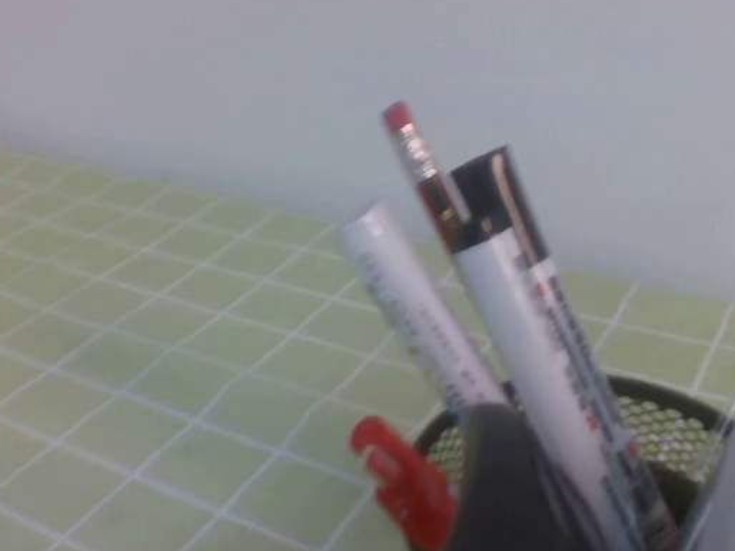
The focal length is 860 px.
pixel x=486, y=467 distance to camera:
92 millimeters.
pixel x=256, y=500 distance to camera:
350 millimeters.
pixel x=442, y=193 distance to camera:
215 millimeters.
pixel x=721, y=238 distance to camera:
457 millimeters.
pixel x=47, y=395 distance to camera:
421 millimeters.
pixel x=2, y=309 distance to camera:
498 millimeters.
